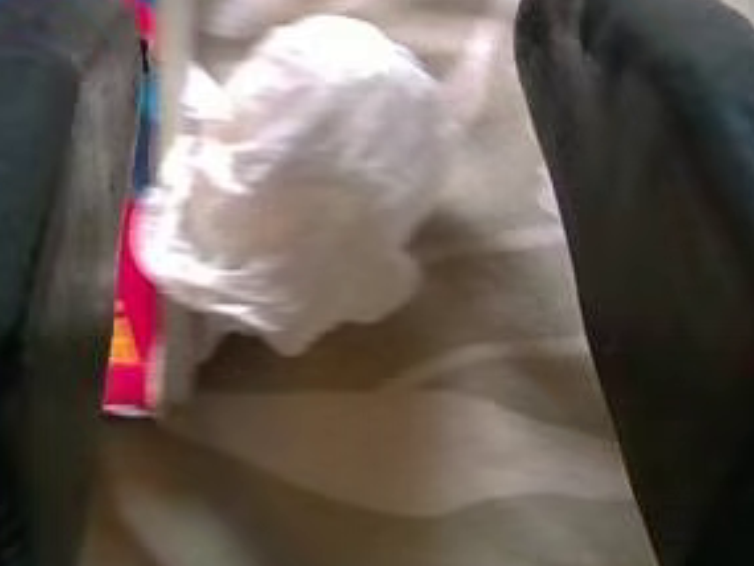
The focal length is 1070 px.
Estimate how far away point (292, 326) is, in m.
0.132
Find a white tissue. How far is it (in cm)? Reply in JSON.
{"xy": [300, 178], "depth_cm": 11.9}
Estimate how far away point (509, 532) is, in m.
0.136
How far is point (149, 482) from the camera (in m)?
0.139
